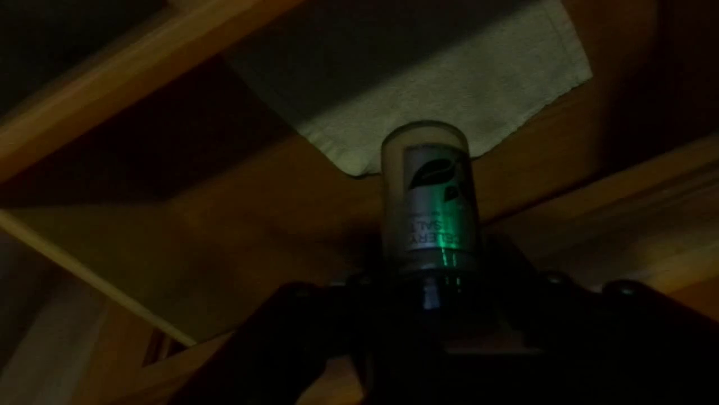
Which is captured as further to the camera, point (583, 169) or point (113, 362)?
point (583, 169)

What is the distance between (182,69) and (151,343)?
0.872ft

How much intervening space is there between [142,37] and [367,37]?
168 mm

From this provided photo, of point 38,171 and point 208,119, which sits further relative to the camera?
point 208,119

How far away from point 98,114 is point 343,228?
0.887ft

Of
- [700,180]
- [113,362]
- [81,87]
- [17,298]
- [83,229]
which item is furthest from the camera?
[17,298]

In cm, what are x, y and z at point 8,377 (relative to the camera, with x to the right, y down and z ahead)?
(-66.7, 32.6, 77.8)

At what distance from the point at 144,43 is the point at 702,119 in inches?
15.83

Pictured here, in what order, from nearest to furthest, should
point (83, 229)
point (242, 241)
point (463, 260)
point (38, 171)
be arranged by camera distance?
point (463, 260) → point (38, 171) → point (83, 229) → point (242, 241)

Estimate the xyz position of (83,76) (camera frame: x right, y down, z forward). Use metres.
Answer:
(-0.144, -0.066, 0.214)

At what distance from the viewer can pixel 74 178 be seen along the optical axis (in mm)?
315

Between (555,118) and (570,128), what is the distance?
0.84 inches

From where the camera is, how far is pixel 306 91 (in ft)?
1.133

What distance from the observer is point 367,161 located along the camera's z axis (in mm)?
387

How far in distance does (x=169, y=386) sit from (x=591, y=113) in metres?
0.415

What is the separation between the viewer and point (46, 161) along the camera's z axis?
0.961 ft

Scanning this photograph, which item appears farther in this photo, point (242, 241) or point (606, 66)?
point (242, 241)

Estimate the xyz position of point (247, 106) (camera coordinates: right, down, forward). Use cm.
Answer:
(-9.7, -8.4, 35.0)

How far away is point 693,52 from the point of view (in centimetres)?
31.5

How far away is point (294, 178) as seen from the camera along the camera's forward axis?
39.6 centimetres

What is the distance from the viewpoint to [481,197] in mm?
442

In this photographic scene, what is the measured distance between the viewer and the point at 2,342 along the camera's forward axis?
0.806 metres

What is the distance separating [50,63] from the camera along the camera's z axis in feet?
2.870
